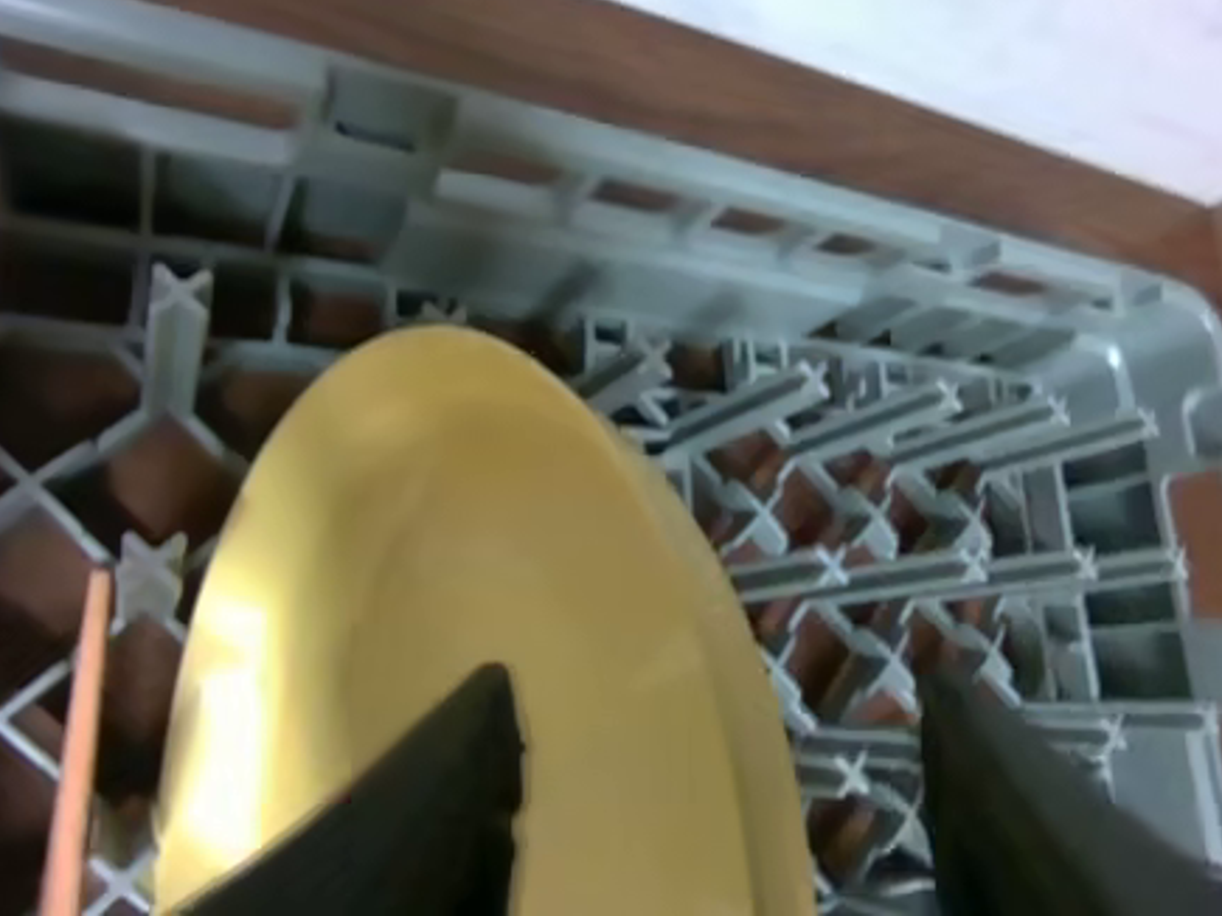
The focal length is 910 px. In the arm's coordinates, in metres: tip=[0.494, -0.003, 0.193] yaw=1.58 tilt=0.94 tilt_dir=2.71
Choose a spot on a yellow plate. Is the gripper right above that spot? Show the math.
Yellow plate: at (459, 535)
Going straight down, the gripper lands at: (351, 759)
Gap right in the image ≈ -0.006 m (as if seen from straight overhead; perspective puts the point's pixel right of the landing spot)
Gap up in the image ≈ 0.037 m
Image right, in the arm's axes = (cos(yaw), sin(yaw)) = (cos(1.58), sin(1.58)) = (-0.009, 1.000)
Image up, in the arm's axes = (-sin(yaw), cos(yaw)) = (-1.000, -0.009)
Move = gap right × image right + gap up × image up = -0.006 × (-0.009, 1.000) + 0.037 × (-1.000, -0.009) = (-0.037, -0.006) m
New position = tip + move = (0.494, -0.003) + (-0.037, -0.006) = (0.457, -0.009) m
Length of the move = √((-0.037)² + (-0.006)²) = 0.037 m
Lined up (within 0.02 m)? 0.037 ≥ 0.02, so no
